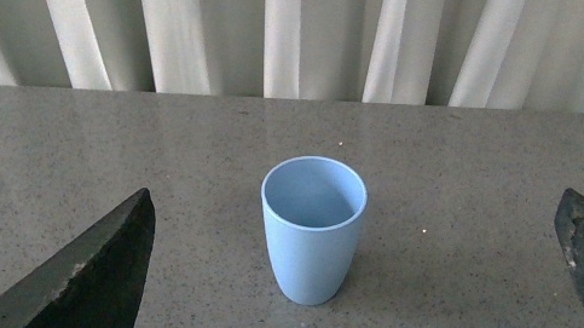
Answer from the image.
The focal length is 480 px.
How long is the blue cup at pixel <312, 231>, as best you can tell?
About 12.0 centimeters.

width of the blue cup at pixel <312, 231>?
About 6.9 centimeters.

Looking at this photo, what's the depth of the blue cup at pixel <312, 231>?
About 32.8 centimeters.

